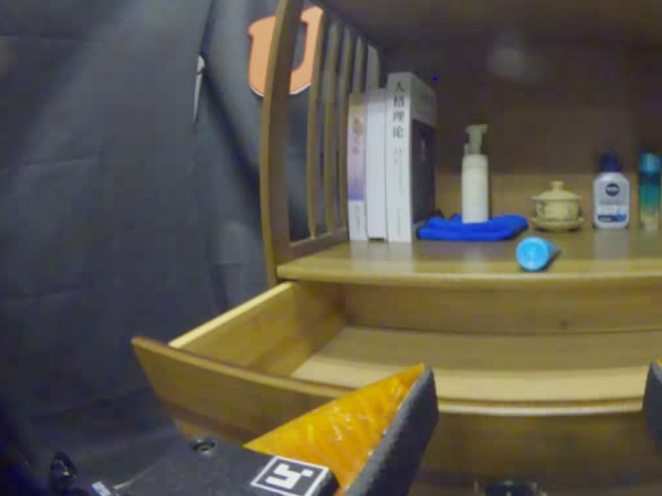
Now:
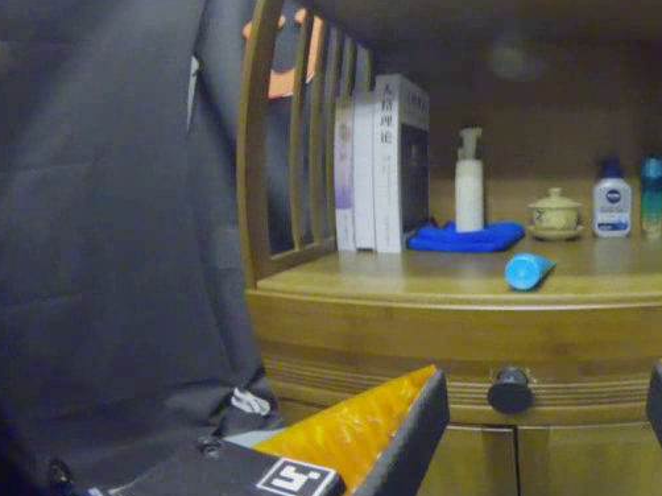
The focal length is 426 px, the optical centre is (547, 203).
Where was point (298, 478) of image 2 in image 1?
on the gripper
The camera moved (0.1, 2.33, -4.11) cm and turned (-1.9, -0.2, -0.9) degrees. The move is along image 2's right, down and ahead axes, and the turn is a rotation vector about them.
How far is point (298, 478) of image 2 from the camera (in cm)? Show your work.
Same point in image 1: it moves with the camera, so can't triangulate
Depth ≈ 5.8 cm
